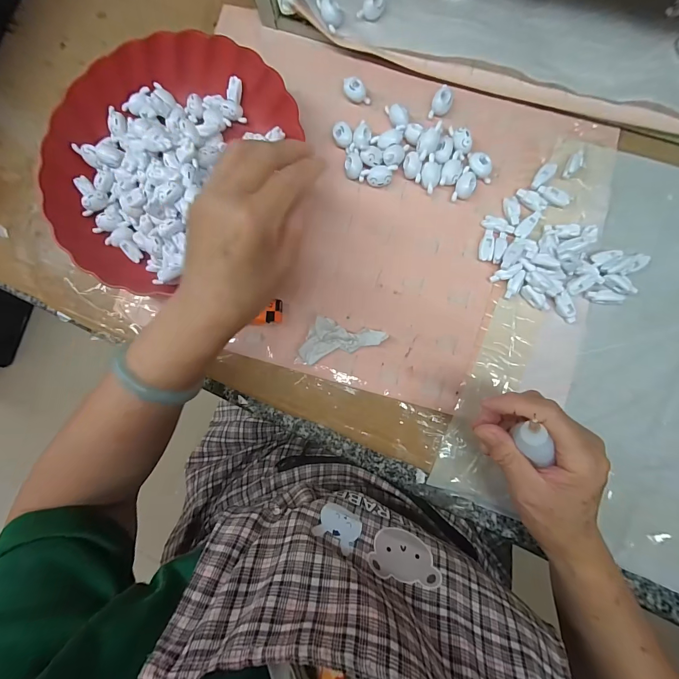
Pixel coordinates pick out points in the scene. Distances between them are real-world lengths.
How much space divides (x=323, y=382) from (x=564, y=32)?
0.397 metres

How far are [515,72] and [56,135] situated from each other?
1.438 ft

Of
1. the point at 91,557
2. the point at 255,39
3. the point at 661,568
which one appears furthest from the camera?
the point at 255,39

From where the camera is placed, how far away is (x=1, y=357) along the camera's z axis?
1181 millimetres

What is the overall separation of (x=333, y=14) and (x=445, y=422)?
1.316 ft

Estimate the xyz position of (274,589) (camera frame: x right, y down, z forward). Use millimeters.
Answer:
(-37, 144, 199)

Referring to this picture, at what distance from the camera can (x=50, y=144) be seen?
0.332 m

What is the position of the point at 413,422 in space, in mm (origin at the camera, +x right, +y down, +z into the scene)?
(69, 77, 322)

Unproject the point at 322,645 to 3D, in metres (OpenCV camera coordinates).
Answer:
(-0.008, 0.149, 0.169)

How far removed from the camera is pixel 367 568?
0.233 metres

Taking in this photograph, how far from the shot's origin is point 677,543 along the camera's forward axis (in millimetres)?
297

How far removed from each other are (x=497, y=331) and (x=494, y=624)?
0.723 feet

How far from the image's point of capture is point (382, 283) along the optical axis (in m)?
0.334

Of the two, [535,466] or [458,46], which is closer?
[535,466]

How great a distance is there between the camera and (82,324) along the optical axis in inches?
14.37

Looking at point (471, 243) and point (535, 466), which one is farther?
point (471, 243)

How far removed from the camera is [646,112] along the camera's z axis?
310 millimetres

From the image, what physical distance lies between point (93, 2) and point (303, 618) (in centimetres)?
63.7

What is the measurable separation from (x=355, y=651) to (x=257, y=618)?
2.13 inches

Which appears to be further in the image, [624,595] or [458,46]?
[458,46]

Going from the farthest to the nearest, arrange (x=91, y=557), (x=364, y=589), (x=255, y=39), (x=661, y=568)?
(x=255, y=39), (x=661, y=568), (x=91, y=557), (x=364, y=589)

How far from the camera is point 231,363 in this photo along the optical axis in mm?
343

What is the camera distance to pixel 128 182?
33.6 cm
